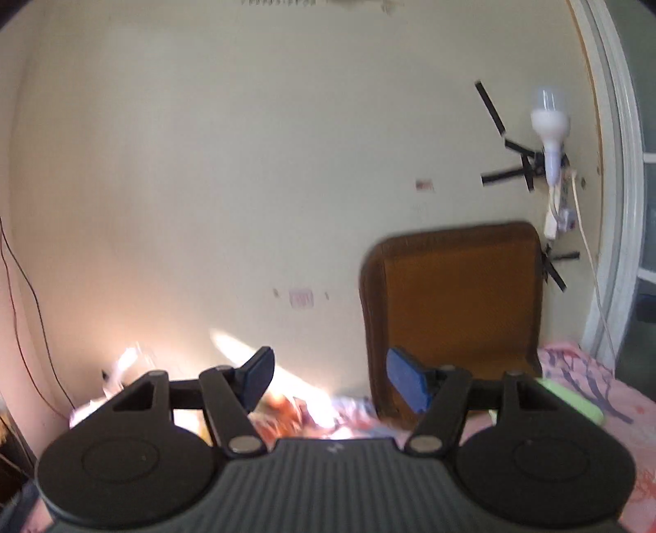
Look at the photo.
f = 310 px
The difference in camera distance, the spot at (x=252, y=276) minus the spot at (x=281, y=491), is 393mm.
The difference in camera distance, the spot at (x=528, y=360) minus the spot at (x=147, y=201), is 173mm.
The difference in camera distance, the spot at (x=574, y=286) minus the spot at (x=137, y=338), is 145mm.
The depth of the spot at (x=171, y=77) is 335mm.
